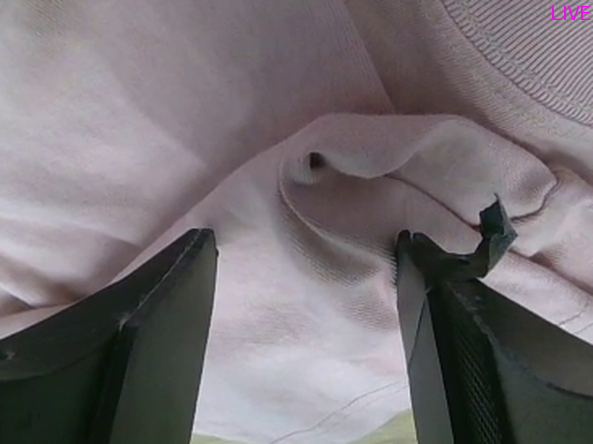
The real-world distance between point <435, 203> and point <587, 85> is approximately 4.5 centimeters.
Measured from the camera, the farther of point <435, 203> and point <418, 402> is point <435, 203>.
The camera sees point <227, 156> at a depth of 16.7 centimeters.
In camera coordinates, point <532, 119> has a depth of 13.9 centimeters.
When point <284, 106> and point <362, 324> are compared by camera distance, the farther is point <362, 324>.
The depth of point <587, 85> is 13.0 centimeters.
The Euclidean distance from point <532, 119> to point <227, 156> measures 7.6 centimeters.
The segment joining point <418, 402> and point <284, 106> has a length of 7.2 centimeters.
